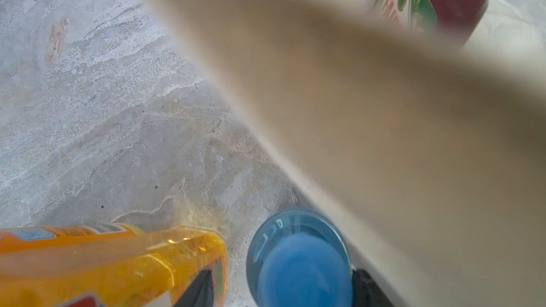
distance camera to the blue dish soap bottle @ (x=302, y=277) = 3.3 in.
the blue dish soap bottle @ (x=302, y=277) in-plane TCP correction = Right: 0.2 in, then up: 0.5 in.
